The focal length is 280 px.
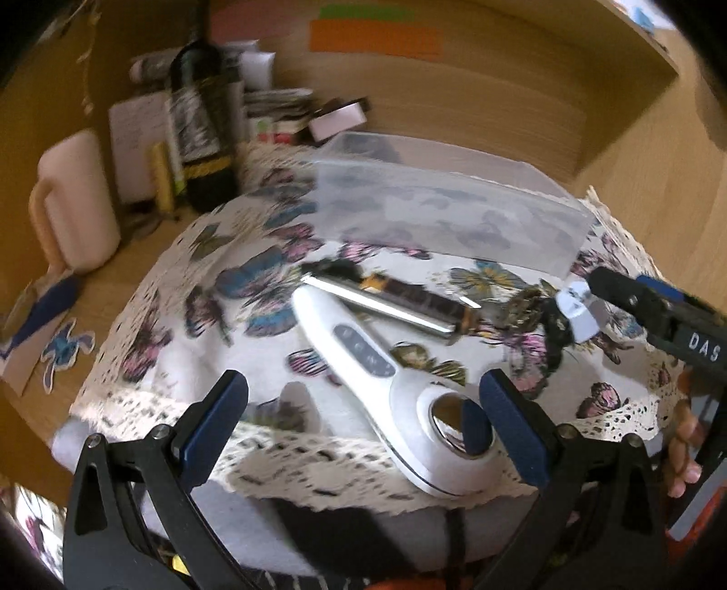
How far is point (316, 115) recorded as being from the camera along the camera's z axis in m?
0.325

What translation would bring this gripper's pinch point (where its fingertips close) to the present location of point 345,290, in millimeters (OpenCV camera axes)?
(-11, -37, 41)

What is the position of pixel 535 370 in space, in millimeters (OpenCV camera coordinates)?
(112, 50, 152)

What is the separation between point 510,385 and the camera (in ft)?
0.296

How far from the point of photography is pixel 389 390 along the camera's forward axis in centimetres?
11.6

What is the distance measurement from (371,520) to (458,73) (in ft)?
1.728

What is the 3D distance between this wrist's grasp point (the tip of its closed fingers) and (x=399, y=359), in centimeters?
3.3

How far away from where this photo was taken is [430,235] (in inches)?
9.03

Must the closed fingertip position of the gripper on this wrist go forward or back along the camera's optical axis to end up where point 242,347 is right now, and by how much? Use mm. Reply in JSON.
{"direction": "forward", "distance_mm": 21}

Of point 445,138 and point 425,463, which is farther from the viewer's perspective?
point 445,138

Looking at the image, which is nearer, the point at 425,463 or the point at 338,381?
the point at 425,463

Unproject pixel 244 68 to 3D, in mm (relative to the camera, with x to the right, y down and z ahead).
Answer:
(-146, -275, 235)

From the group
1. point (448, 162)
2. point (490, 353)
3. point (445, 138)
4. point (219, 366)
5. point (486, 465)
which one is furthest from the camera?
point (445, 138)

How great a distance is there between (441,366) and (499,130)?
44.2 cm

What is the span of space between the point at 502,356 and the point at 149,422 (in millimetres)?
211

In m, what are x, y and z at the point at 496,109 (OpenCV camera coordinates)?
(0.225, -0.312, 0.359)

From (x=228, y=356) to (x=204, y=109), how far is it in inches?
10.17

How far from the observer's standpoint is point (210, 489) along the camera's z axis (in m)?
0.087

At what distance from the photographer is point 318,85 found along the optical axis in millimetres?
348

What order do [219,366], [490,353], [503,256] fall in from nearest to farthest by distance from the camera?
1. [219,366]
2. [490,353]
3. [503,256]

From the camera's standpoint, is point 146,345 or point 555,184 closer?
point 146,345

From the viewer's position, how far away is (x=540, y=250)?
223 mm

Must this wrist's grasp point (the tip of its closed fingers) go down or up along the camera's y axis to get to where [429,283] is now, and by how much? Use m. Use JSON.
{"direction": "up", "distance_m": 0.042}

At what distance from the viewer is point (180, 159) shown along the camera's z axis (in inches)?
9.71

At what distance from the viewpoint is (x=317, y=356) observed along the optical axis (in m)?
0.153

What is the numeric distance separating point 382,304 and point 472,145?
39.5 cm

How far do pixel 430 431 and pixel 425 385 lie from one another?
0.022 m
